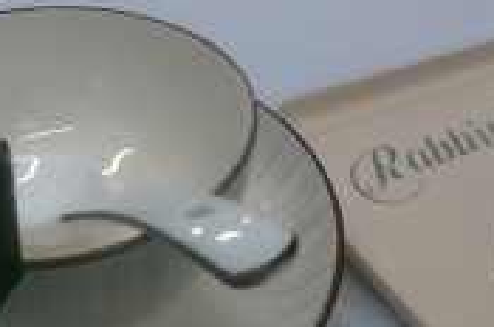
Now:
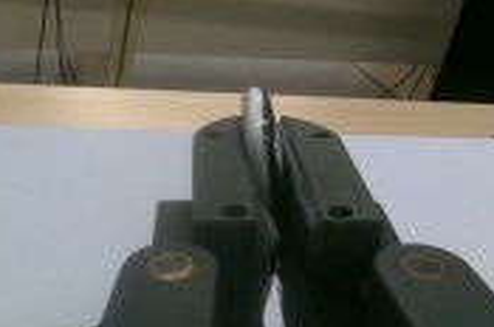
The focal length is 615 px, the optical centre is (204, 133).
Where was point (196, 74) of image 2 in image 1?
out of view
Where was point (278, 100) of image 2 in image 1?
out of view
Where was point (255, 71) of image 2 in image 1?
out of view
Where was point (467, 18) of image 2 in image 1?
out of view
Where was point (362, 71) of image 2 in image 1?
out of view
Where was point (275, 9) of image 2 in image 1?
out of view
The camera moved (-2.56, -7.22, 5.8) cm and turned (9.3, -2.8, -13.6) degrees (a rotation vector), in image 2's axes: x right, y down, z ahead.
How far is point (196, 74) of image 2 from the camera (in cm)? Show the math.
In image 1: out of view, so can't triangulate
Estimated depth ≈ 163.8 cm
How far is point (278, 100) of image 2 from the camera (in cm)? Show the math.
In image 1: out of view, so can't triangulate
Estimated depth ≈ 52.6 cm
